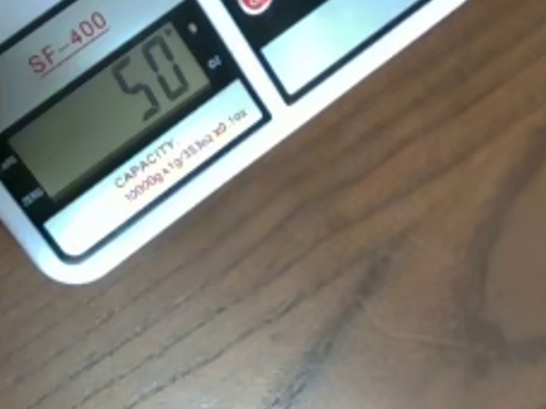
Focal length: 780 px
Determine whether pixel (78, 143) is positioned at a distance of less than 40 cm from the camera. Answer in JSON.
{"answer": true}
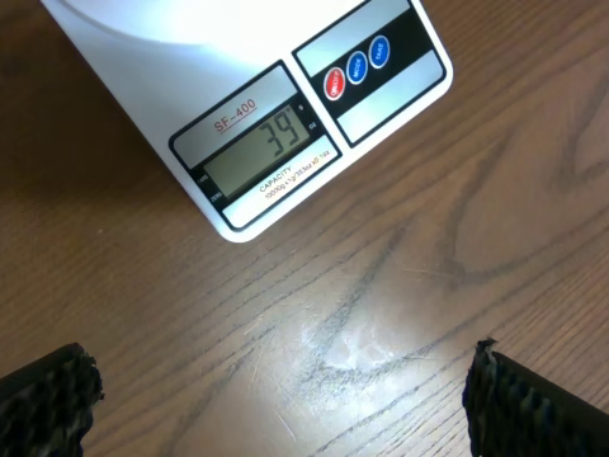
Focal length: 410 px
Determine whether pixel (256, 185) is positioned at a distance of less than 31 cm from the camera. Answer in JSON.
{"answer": true}
